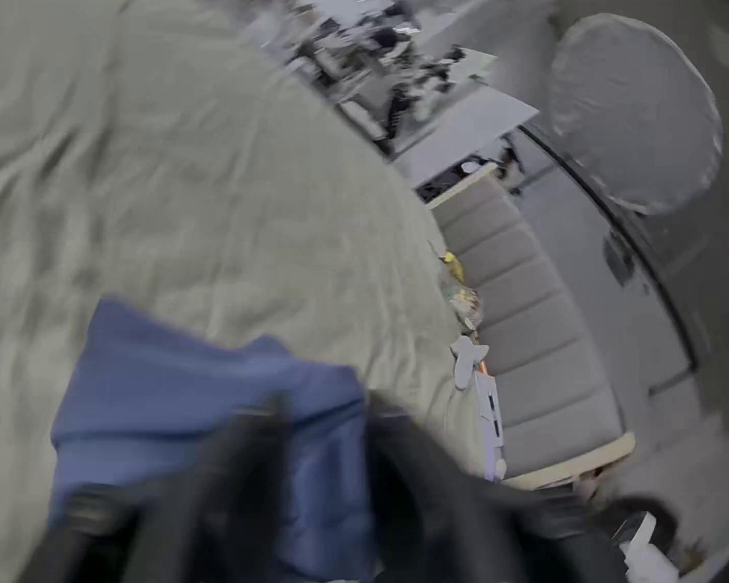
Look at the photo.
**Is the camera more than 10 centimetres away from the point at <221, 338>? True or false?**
True.

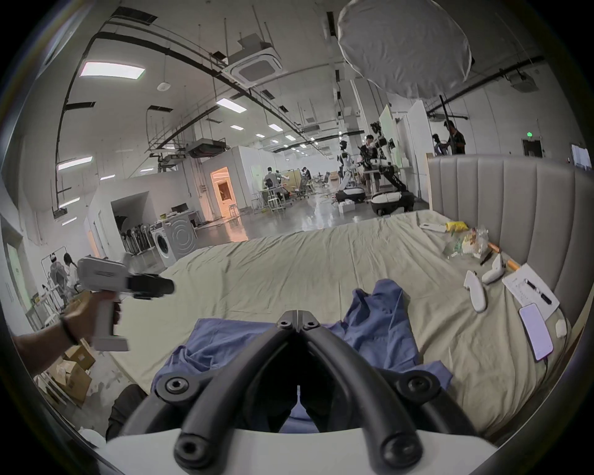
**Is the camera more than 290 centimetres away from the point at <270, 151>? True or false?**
True.

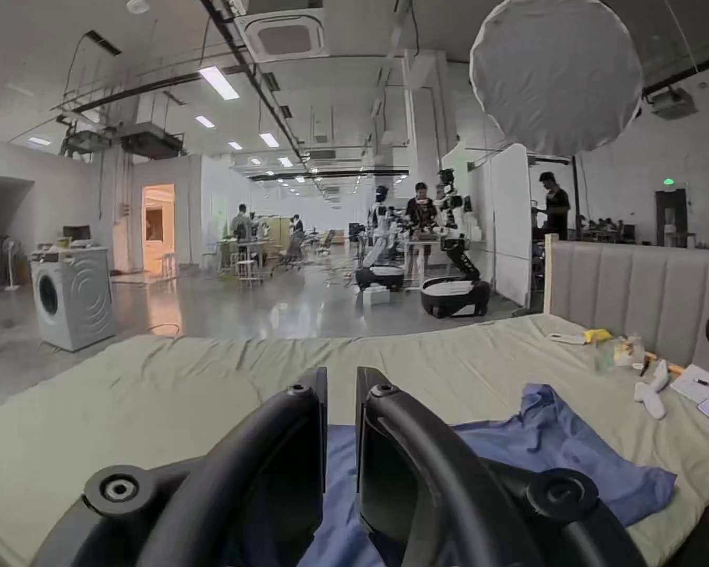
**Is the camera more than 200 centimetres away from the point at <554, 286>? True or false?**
False.

